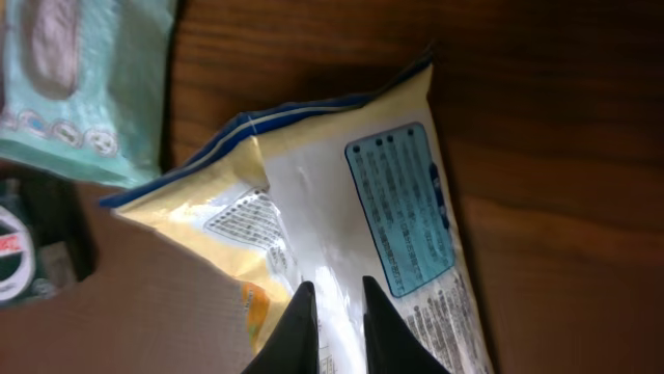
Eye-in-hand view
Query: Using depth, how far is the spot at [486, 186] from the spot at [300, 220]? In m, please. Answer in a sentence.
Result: The estimated distance from the spot at [300, 220] to the spot at [486, 186] is 0.095 meters.
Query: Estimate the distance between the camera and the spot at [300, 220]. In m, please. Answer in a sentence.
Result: The distance from the camera to the spot at [300, 220] comes out to 0.118 meters.
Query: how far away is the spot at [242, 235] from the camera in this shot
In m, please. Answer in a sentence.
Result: The camera sees the spot at [242, 235] at a depth of 0.127 meters.
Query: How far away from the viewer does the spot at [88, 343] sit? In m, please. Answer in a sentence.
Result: The spot at [88, 343] has a depth from the camera of 0.199 meters.
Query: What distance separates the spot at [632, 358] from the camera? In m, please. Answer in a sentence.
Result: The camera sees the spot at [632, 358] at a depth of 0.161 meters.
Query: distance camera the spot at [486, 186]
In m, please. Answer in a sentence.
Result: Seen from the camera, the spot at [486, 186] lies at a depth of 0.160 meters.
